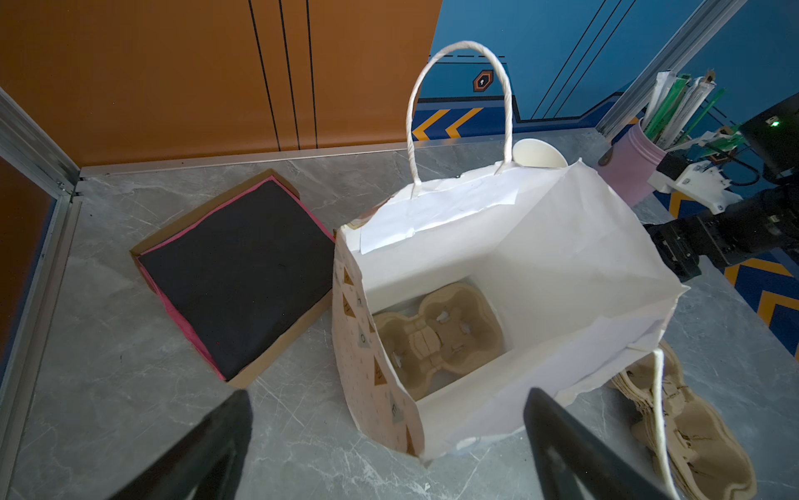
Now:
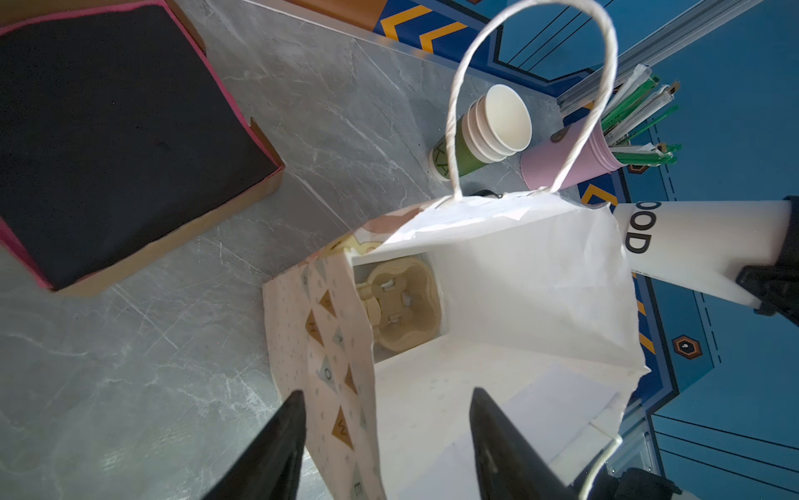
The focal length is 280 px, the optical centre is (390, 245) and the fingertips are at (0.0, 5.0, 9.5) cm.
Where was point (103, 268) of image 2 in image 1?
[252, 361]
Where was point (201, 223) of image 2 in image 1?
[310, 315]
